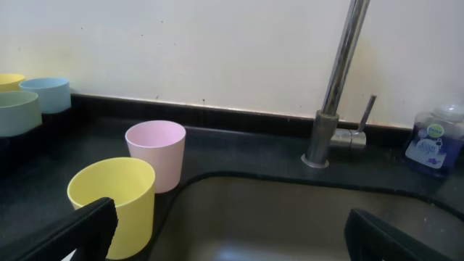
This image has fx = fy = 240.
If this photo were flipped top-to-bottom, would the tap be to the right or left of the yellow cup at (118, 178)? right
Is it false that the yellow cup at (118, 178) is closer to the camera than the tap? no
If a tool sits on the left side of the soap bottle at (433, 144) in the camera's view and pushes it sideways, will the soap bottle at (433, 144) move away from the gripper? yes
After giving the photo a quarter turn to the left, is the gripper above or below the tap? below
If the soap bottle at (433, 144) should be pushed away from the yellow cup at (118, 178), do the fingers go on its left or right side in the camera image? left
